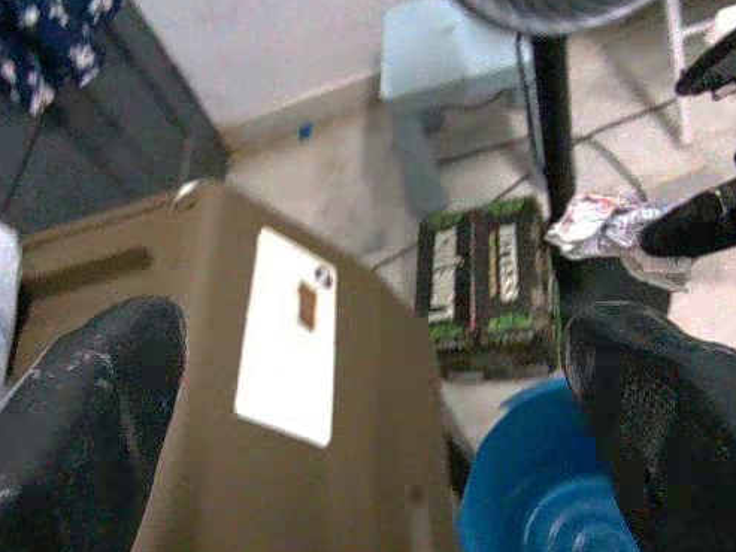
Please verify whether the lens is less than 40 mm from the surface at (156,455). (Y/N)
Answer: N
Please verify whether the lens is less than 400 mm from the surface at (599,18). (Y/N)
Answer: N
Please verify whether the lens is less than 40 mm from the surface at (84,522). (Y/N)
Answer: N
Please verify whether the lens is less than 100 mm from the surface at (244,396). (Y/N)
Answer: N
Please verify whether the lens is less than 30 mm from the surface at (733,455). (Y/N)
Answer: N
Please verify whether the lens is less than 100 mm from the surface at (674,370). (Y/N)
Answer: Y
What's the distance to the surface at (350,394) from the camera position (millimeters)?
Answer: Close to 298 mm.
